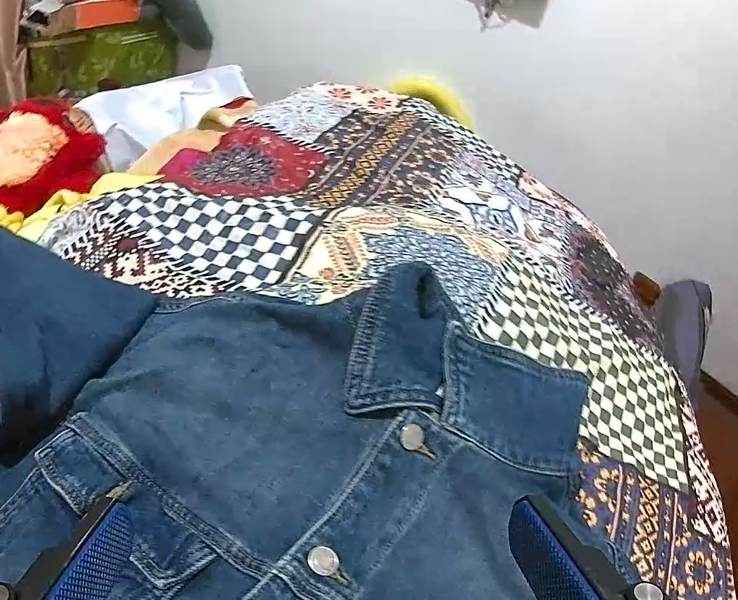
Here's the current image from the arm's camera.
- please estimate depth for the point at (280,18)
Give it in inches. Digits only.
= 52.7
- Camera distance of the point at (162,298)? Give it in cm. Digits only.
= 35.1
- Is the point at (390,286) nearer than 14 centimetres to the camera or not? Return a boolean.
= False
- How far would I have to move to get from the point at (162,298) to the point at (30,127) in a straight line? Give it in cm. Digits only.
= 43.0
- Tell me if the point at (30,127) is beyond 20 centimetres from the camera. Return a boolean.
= True
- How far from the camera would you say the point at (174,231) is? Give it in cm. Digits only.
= 41.2
